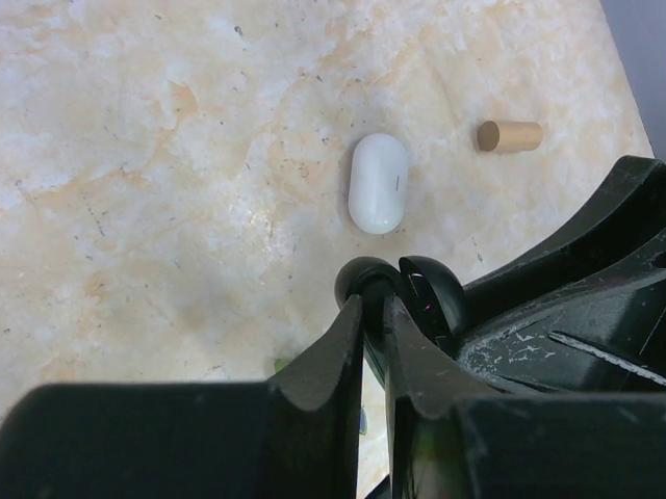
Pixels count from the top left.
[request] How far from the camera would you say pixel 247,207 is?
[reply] roughly 27.9 centimeters
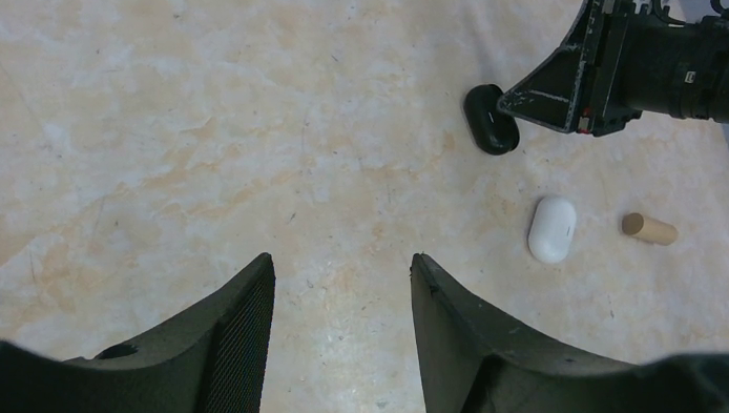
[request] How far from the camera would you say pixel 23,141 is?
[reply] roughly 28.2 centimeters
